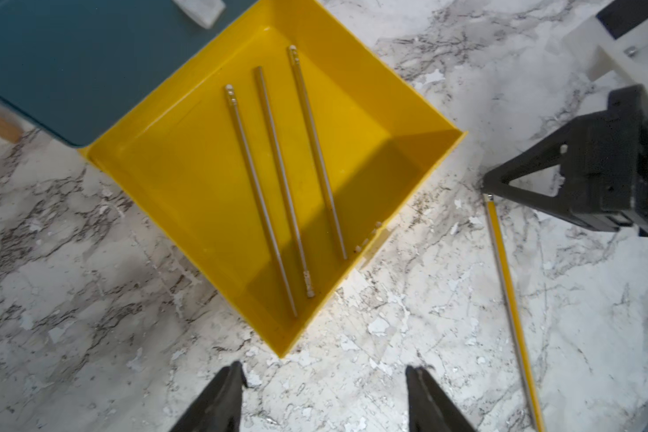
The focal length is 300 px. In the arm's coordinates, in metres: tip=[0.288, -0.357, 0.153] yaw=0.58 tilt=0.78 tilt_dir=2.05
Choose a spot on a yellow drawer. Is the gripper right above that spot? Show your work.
Yellow drawer: pixel (169, 152)
Spot straight below the gripper: (304, 342)
Gap right in the image ≈ -0.113 m
Gap up in the image ≈ 0.140 m
Image right, in the arm's axes = (cos(yaw), sin(yaw)) = (cos(0.58), sin(0.58)) = (0.836, 0.548)
Image up, in the arm's axes = (-sin(yaw), cos(yaw)) = (-0.548, 0.836)
Move = gap right × image right + gap up × image up = -0.113 × (0.836, 0.548) + 0.140 × (-0.548, 0.836) = (-0.171, 0.055) m
Goal = tip + move = (0.288, -0.357) + (-0.171, 0.055) = (0.117, -0.302) m
Length of the move = √((-0.171)² + 0.055²) = 0.180 m
Lined up (within 0.02 m)? 0.180 ≥ 0.02, so no
